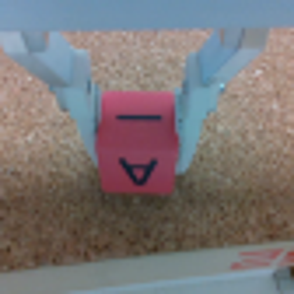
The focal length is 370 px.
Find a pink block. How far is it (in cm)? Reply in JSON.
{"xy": [138, 145], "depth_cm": 16.7}
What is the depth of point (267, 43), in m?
0.272
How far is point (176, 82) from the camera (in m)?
0.244
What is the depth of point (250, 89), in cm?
24.3
